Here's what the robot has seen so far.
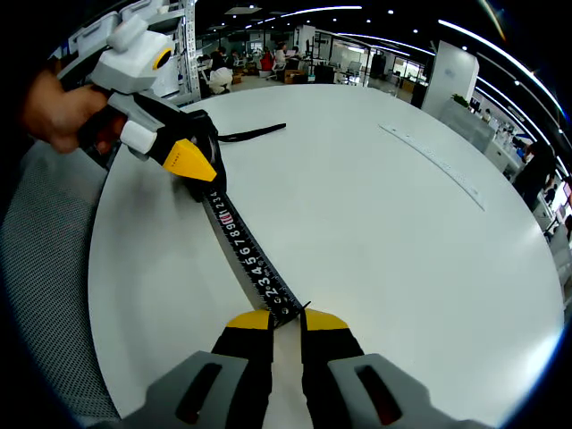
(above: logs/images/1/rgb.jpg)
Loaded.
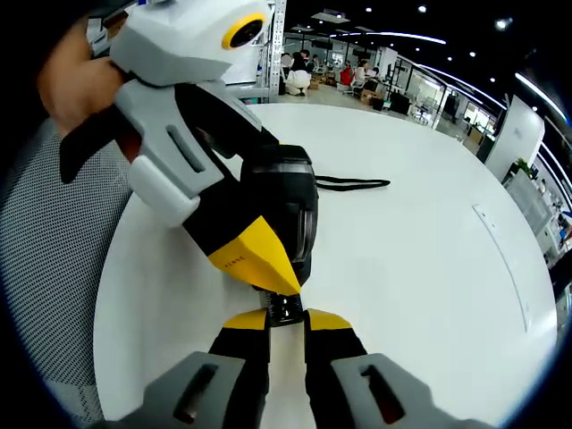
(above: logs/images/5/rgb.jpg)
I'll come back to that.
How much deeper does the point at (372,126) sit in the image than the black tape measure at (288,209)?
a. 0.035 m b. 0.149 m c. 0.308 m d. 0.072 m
c
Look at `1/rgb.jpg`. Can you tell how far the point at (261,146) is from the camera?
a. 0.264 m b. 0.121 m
a
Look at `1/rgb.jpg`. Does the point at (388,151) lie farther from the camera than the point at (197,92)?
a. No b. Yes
a
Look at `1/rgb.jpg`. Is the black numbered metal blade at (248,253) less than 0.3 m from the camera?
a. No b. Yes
b
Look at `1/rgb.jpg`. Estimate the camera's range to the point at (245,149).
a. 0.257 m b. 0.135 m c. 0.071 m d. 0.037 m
a
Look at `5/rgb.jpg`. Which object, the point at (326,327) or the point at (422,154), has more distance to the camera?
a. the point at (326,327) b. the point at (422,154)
b
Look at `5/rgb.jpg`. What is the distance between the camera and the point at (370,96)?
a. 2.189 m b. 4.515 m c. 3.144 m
c
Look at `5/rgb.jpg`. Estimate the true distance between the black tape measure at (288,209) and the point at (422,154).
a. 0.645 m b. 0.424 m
b
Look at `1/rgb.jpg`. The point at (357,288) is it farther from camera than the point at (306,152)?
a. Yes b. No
b
